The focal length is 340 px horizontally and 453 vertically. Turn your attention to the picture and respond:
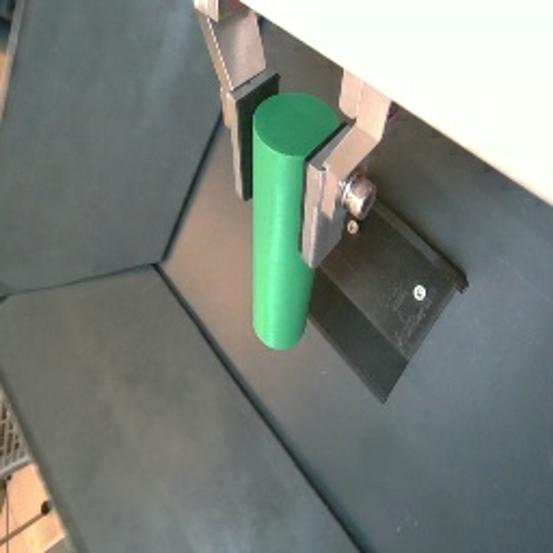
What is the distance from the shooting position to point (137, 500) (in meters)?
0.353

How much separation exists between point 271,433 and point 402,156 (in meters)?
0.258

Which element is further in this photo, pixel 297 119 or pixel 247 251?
pixel 247 251

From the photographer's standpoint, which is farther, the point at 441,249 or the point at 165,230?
the point at 165,230

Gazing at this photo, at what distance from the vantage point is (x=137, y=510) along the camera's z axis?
0.349 metres

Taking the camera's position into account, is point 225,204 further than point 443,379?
Yes

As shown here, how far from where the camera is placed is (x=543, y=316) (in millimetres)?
266

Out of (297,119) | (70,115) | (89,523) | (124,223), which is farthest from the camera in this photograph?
(124,223)

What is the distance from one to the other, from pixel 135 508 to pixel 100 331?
0.547ft

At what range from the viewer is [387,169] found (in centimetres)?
31.6

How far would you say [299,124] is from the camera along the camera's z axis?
12.4 centimetres

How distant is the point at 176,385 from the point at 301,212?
1.045ft

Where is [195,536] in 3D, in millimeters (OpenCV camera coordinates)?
(-76, 200, 341)

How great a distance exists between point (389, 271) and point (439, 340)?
0.209 ft

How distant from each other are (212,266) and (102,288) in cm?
15.7

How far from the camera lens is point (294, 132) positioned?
0.121 meters

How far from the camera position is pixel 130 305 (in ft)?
1.442

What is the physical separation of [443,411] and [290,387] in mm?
154

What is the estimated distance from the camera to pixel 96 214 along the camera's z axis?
1.376 ft

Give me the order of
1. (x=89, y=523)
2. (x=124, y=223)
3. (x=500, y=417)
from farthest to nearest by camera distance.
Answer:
1. (x=124, y=223)
2. (x=89, y=523)
3. (x=500, y=417)

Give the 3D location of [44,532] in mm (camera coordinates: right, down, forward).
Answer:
(-1385, 1179, 2048)

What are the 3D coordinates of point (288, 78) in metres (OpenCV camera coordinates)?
(0.019, -0.158, 0.358)

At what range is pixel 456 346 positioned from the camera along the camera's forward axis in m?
0.296
